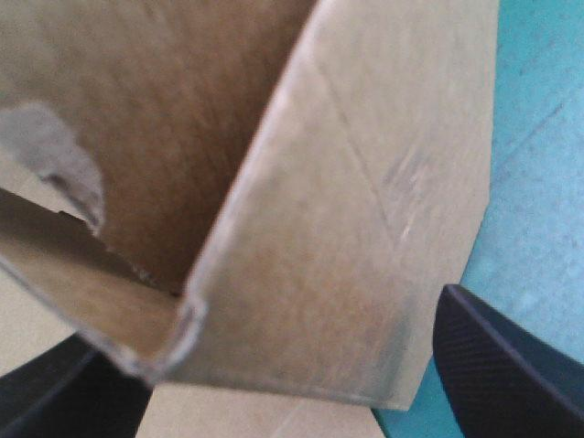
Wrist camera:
Please determine whether the point at (481, 368) is closer to the camera than the point at (434, 291). Reply YES or NO.
YES
What's the range from the camera to the point at (559, 228)? Reply in plain English.
Close to 20.3cm.
Depth to the point at (27, 345), please. Reply in plain English.
It's roughly 30.4cm from the lens.
Compute the depth of the point at (518, 359) in camera coordinates. Reply in plain English.
Its depth is about 8.4cm.
How far is the point at (505, 117) from the point at (518, 359)? Reply in plain English.
Around 17.3cm.
